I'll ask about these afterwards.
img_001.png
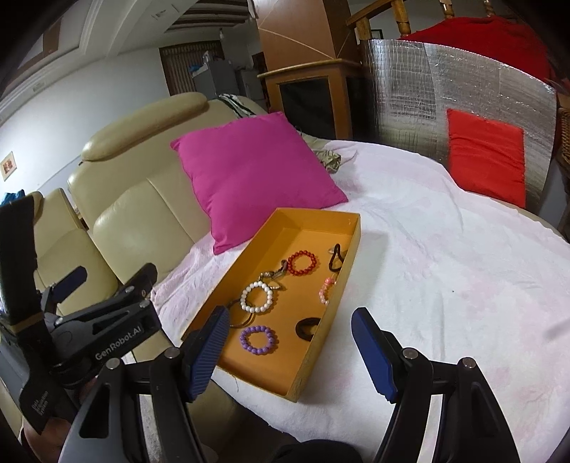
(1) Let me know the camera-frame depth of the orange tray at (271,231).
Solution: about 50.0 cm
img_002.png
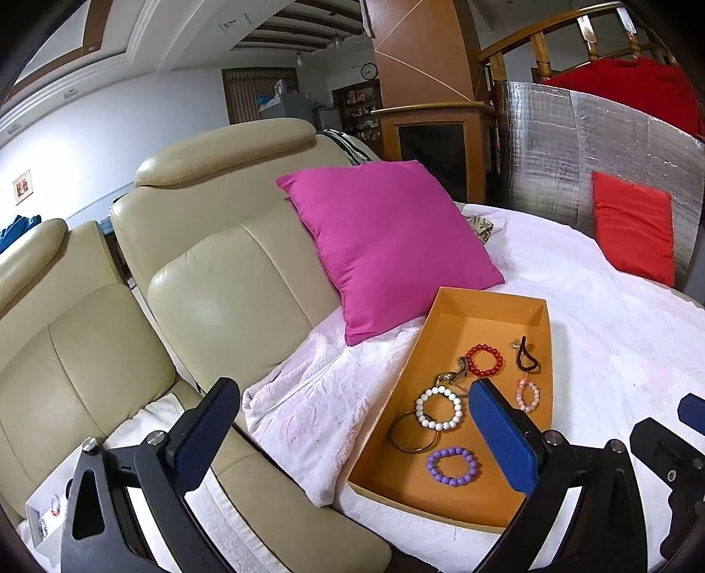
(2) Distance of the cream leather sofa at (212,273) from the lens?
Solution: about 43.6 cm
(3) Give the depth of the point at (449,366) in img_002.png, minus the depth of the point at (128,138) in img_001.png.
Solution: -10.3 cm
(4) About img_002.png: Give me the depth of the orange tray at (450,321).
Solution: about 47.0 cm
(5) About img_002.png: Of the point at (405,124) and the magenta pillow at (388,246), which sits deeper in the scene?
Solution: the point at (405,124)
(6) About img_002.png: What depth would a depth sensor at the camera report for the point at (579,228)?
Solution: about 79.7 cm
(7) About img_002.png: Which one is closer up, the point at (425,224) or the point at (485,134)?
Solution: the point at (425,224)
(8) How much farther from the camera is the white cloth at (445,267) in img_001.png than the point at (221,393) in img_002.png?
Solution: 26.2 cm
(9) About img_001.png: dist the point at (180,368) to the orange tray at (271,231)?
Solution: about 43.8 cm
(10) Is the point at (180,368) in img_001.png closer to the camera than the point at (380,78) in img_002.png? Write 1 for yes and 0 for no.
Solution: 1
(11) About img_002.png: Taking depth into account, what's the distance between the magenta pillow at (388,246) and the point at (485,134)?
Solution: about 71.8 cm
